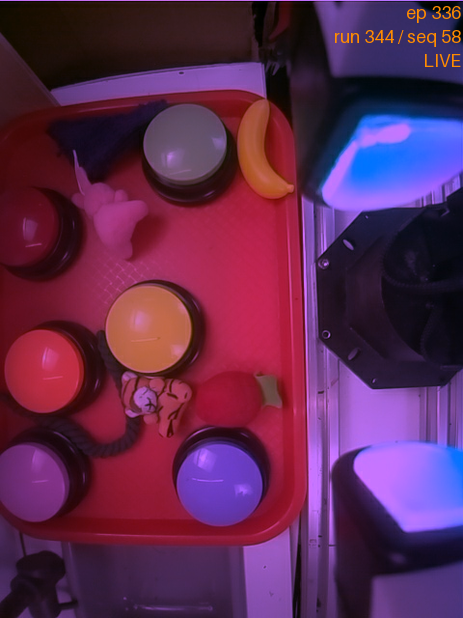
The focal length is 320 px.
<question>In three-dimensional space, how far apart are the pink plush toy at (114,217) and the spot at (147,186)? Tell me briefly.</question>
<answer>Somewhere around 61 mm.</answer>
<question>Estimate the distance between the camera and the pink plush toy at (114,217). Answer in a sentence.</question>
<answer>The camera is 258 mm from the pink plush toy at (114,217).</answer>
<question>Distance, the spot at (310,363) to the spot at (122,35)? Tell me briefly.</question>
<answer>359 mm</answer>
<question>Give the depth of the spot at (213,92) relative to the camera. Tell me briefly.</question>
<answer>Looks like 286 mm.</answer>
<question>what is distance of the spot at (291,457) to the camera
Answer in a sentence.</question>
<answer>I'd estimate 284 mm.</answer>
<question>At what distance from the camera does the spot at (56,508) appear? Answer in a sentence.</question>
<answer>The spot at (56,508) sits about 267 mm away.</answer>
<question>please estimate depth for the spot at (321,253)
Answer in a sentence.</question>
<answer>The spot at (321,253) sits about 288 mm away.</answer>
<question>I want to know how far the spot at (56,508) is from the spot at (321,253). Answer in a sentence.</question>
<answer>My estimate is 329 mm.</answer>
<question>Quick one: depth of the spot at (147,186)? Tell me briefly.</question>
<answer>Roughly 298 mm from the viewpoint.</answer>
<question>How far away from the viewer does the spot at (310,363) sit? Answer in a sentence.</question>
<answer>It's about 288 mm away.</answer>
